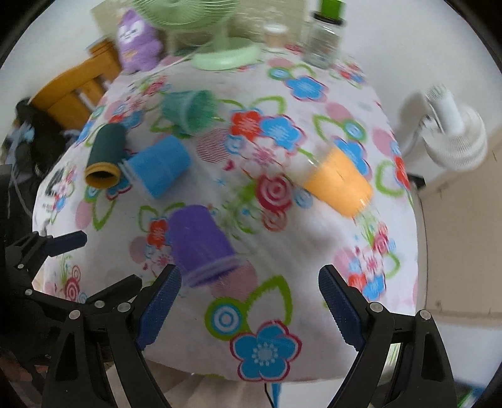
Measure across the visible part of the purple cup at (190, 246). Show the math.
Physical size ≈ 5.6 cm
Opposite edges: (172, 254), (224, 234)
Apparent size = √((224 − 172)² + (254 − 234)²) = 56 px
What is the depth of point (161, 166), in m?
0.22
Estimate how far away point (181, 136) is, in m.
0.28
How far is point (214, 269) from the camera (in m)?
0.16
